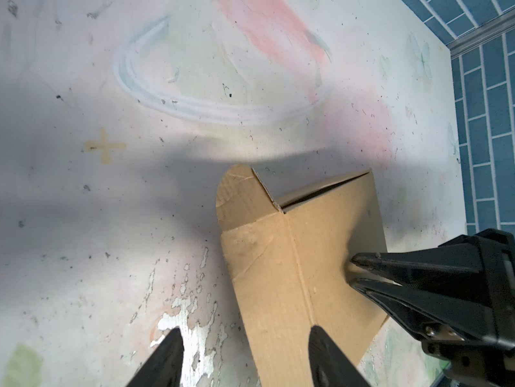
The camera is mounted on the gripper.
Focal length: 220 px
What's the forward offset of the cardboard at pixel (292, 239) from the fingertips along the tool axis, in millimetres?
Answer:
About 63mm
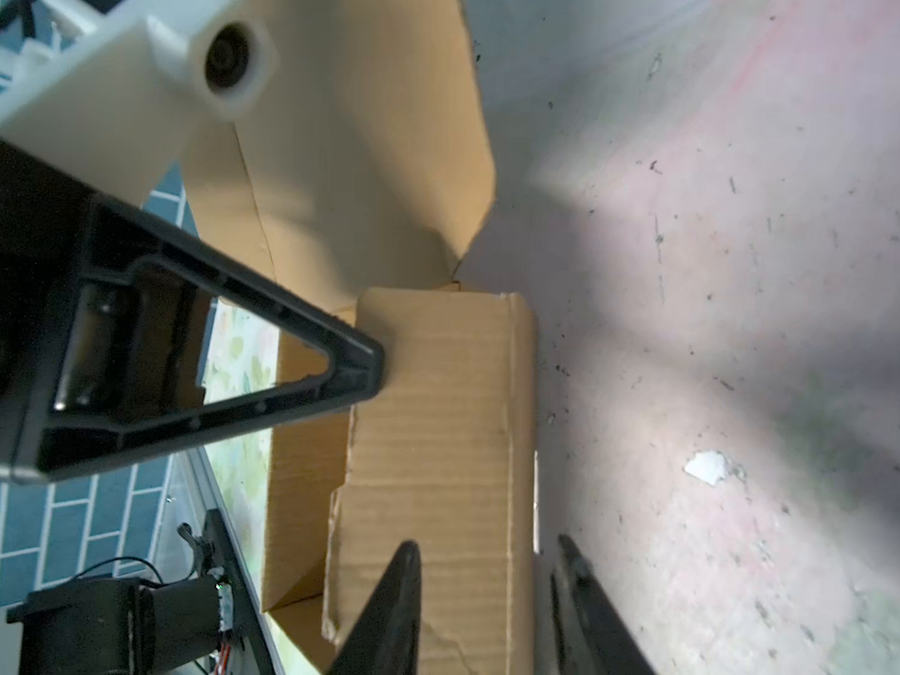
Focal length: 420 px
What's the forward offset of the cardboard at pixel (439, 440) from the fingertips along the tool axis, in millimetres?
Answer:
About 36mm
